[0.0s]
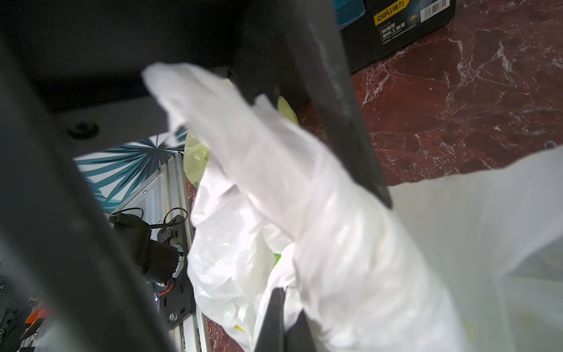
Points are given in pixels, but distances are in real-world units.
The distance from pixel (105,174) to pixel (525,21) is 888 millimetres.
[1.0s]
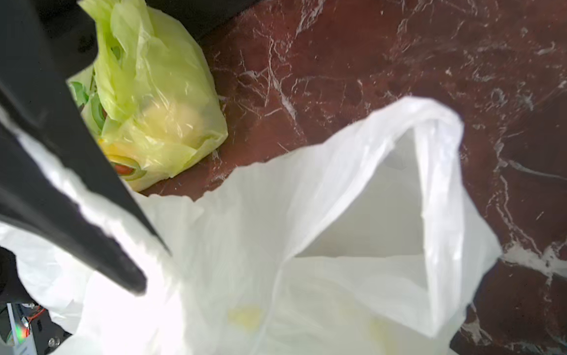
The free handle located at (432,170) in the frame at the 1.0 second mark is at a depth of 88 millimetres.
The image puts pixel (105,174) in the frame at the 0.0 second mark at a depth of 602 millimetres.
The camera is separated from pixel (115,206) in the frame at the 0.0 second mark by 671 millimetres.
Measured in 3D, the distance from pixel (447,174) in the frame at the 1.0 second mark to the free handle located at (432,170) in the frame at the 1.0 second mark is 4 millimetres.
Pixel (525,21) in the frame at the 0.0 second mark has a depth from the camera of 303 millimetres.
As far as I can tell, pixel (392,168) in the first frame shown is 308 millimetres from the camera.
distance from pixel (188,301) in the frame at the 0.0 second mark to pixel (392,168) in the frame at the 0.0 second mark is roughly 378 millimetres
